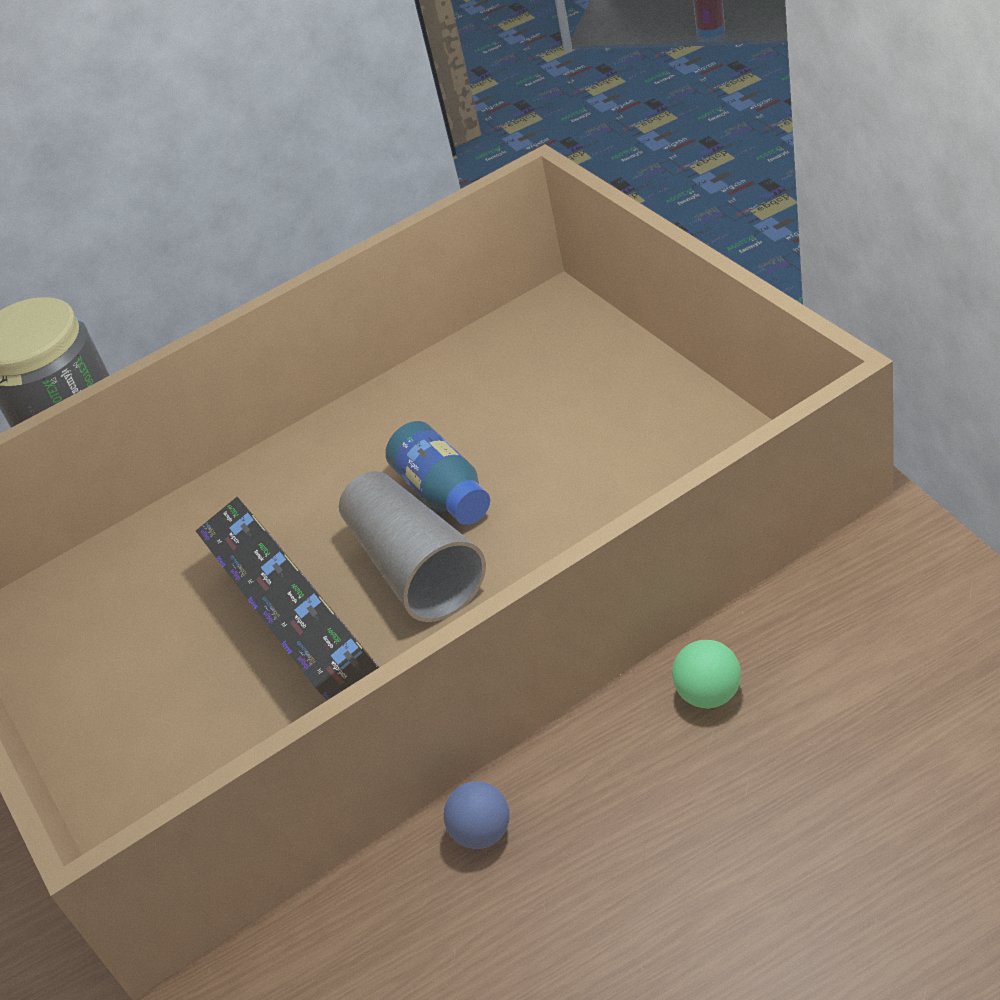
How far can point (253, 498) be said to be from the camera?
45.10 inches

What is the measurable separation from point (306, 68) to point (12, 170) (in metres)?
0.321

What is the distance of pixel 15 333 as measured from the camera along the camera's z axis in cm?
110.9

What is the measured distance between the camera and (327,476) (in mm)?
1147

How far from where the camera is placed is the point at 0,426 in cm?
161.8

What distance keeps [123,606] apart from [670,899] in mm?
478

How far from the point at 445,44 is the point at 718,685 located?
6.169 ft

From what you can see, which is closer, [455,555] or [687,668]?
[687,668]

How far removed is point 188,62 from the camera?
1.482 m

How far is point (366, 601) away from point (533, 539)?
0.128 m

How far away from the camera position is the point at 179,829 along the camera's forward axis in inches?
31.60

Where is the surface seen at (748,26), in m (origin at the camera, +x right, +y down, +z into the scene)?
(0.469, -0.893, 2.756)

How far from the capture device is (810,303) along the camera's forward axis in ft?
5.407

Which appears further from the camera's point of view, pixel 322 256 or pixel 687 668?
pixel 322 256

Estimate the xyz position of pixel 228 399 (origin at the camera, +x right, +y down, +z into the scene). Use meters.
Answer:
(-0.214, -0.079, 1.153)

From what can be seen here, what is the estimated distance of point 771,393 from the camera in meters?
1.076

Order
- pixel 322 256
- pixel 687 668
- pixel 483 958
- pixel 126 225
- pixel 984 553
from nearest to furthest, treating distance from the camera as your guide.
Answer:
pixel 483 958, pixel 687 668, pixel 984 553, pixel 126 225, pixel 322 256

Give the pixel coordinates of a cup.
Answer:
(409,543)
